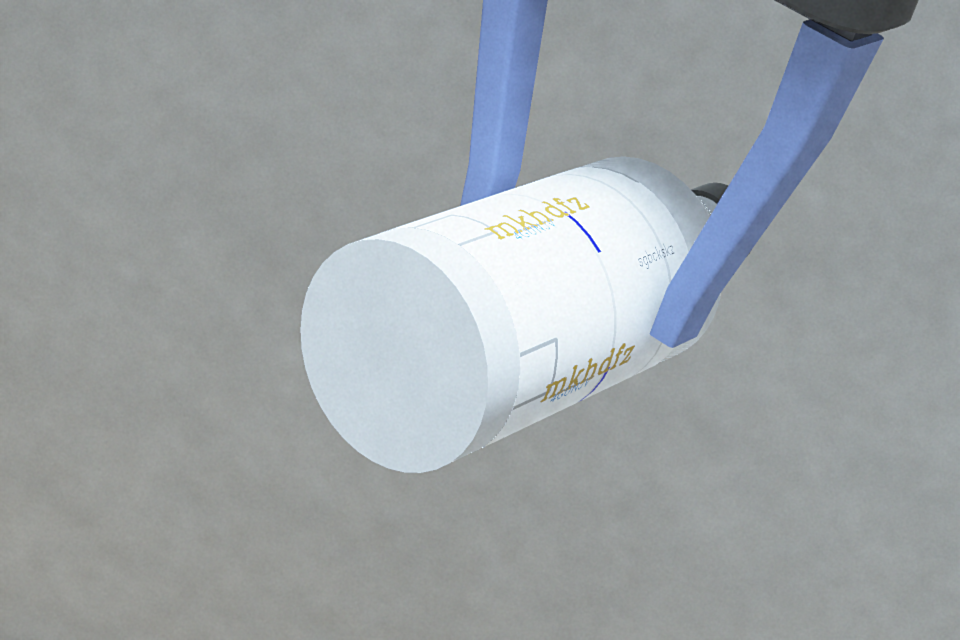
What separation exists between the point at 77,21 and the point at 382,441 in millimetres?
531

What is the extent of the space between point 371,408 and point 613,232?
0.092 meters

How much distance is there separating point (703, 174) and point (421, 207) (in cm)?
16.8

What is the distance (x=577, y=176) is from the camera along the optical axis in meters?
0.678

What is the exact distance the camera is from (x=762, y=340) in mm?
1064

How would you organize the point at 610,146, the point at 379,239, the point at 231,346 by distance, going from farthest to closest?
the point at 231,346
the point at 610,146
the point at 379,239

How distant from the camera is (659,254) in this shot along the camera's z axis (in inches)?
26.20

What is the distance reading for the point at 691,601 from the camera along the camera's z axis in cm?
127.3

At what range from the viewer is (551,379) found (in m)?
0.626

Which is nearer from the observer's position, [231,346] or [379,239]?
[379,239]

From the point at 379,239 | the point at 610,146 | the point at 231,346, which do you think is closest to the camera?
the point at 379,239

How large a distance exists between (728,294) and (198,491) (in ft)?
1.626

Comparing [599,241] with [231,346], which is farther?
[231,346]

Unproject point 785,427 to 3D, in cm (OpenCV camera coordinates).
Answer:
(15.6, 5.5, 110.9)

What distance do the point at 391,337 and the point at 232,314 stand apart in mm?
636

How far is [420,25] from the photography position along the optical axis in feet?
3.256

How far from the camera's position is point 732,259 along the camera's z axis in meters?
0.643

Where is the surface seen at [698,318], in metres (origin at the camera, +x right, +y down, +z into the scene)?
(0.066, 0.000, 0.660)

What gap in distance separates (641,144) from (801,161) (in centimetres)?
37.4

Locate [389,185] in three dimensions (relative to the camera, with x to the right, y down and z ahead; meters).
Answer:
(-0.045, -0.068, 1.091)

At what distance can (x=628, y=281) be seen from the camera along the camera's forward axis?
0.651 meters

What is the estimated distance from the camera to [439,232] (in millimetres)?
617
